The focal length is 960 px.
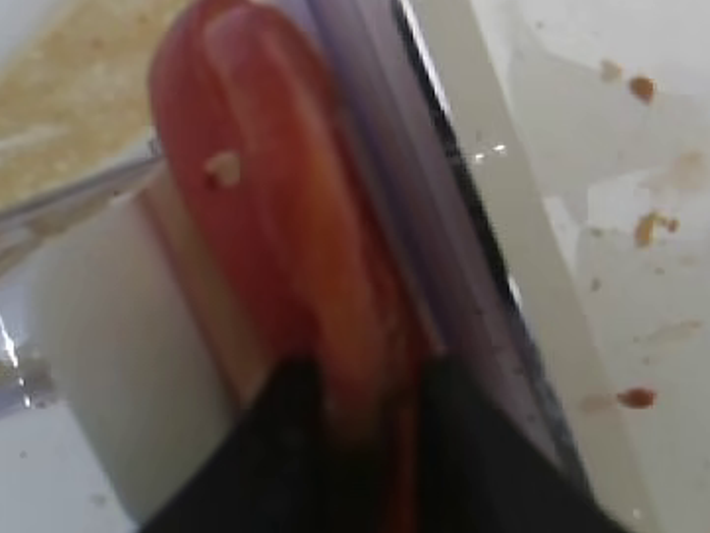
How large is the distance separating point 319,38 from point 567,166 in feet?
0.148

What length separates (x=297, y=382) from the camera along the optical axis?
110mm

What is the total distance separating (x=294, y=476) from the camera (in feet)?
0.293

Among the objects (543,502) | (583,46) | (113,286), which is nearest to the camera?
(543,502)

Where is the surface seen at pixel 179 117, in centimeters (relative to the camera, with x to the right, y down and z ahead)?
(-2.1, -1.8, 11.4)

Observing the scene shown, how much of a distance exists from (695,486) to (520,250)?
5.6cm

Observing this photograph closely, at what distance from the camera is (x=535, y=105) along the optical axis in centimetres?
15.2

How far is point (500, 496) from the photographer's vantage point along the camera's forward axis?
0.277 ft

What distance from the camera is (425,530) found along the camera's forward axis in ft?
0.364

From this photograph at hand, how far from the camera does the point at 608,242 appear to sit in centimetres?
16.0

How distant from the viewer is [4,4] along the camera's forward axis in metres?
0.153

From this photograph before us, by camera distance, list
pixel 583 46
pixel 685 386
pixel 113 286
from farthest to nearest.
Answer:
pixel 685 386
pixel 583 46
pixel 113 286

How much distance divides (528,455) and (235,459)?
0.091 feet

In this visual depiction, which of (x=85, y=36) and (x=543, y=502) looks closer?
(x=543, y=502)

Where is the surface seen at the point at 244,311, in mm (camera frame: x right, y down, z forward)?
(-14, 6, 120)

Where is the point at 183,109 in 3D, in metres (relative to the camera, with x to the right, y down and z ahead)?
(-0.020, -0.019, 0.113)

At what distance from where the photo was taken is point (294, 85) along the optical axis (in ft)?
0.373

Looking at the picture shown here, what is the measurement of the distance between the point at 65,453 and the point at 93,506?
0.012 m

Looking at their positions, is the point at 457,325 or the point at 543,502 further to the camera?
the point at 457,325

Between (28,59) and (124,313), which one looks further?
(28,59)

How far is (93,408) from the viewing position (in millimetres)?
109
